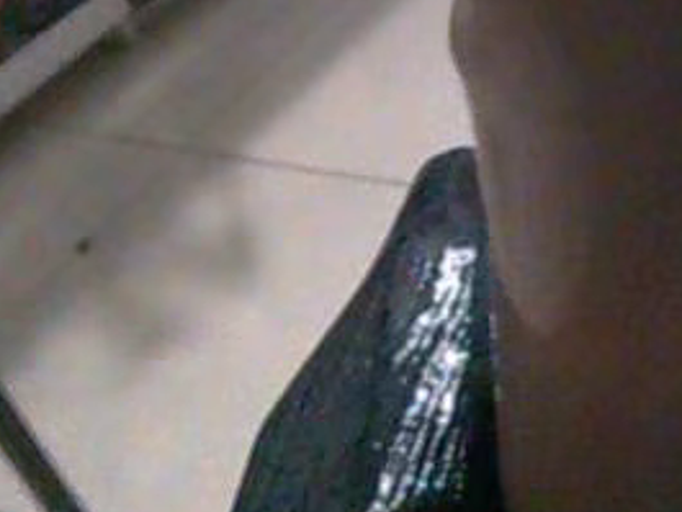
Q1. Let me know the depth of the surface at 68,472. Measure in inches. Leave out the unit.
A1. 40.0

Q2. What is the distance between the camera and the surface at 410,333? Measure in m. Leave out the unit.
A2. 0.066

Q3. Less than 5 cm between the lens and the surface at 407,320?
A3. no

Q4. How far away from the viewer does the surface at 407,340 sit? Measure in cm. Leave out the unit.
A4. 6.5

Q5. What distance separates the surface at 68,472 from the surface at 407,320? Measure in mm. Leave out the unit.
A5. 996

